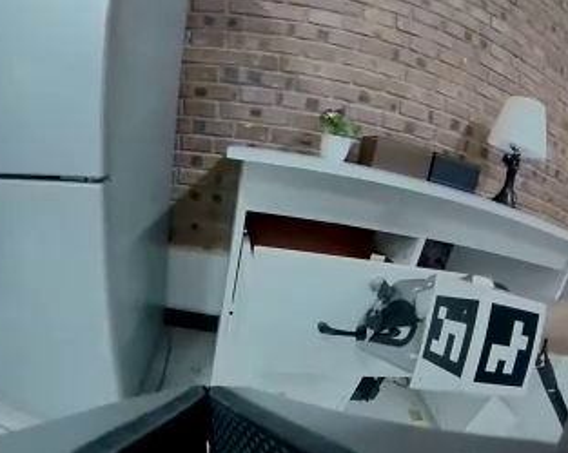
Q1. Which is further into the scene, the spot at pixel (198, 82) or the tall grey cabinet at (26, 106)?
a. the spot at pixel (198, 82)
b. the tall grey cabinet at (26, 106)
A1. a

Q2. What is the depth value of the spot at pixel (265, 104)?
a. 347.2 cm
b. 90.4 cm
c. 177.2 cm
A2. b

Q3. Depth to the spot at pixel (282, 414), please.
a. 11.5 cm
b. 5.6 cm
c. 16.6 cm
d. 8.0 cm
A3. d

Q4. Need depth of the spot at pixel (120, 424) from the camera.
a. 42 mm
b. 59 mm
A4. b

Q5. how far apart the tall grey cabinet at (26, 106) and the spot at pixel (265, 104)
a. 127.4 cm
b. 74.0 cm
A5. b

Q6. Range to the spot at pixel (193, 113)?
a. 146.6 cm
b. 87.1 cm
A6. b

